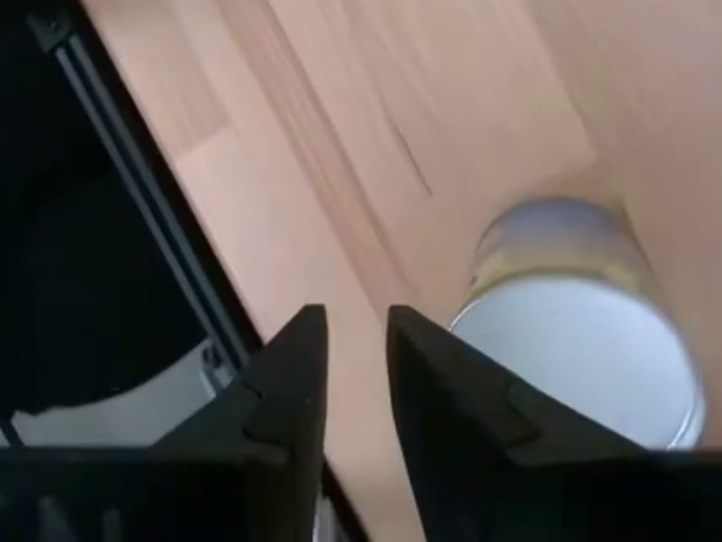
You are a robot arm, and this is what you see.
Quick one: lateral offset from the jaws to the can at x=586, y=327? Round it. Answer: Right by 6 cm.
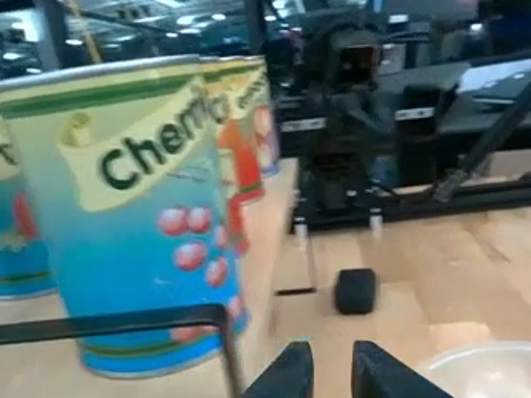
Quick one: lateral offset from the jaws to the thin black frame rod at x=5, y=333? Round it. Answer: Left by 9 cm.
